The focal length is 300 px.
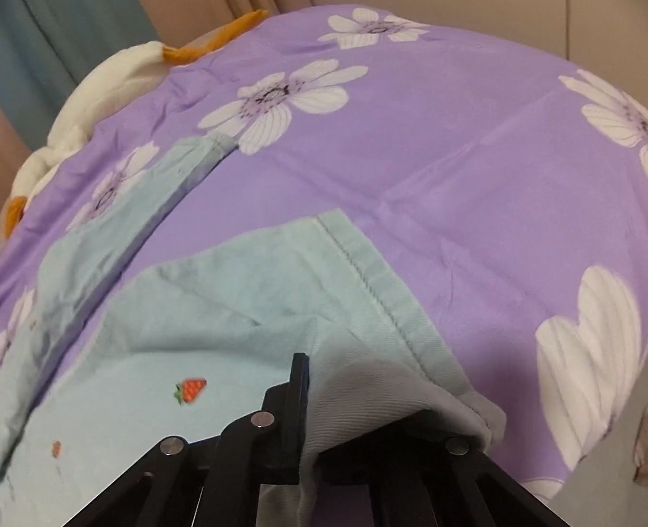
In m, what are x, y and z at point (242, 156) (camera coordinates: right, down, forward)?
(-0.073, -0.098, 0.250)

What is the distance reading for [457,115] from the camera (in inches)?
7.60

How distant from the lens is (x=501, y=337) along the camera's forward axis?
0.101 meters

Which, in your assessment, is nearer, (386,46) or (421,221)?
(421,221)

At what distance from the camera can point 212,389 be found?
0.113 metres

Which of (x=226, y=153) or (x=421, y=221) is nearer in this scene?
(x=421, y=221)

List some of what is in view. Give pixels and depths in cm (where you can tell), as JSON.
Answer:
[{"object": "bedspread", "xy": [463, 156], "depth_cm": 16.4}, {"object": "pants", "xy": [232, 301]}]

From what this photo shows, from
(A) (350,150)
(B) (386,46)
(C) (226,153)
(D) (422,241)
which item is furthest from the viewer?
(B) (386,46)

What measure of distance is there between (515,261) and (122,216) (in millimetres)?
322

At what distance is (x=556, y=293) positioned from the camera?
4.02 inches

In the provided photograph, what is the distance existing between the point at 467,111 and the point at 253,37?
51.9 cm

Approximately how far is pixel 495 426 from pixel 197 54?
821mm

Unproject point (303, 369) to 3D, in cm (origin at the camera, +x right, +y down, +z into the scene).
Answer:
(-0.7, 3.5, 9.5)

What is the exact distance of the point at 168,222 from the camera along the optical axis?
22.8 cm

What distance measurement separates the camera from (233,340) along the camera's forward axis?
0.120m

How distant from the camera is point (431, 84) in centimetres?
23.5

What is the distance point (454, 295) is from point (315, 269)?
6.1 centimetres

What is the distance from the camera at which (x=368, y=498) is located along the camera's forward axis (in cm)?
8.3
